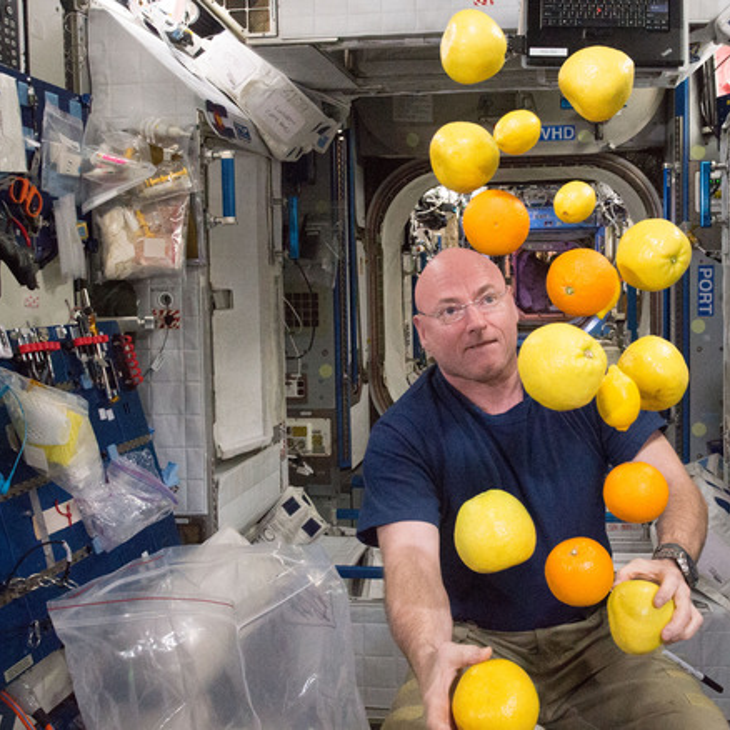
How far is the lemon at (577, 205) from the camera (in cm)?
162.4
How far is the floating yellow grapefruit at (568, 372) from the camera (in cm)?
131.2
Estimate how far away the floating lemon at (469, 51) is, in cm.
150.7
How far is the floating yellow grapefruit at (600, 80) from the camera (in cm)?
144.7
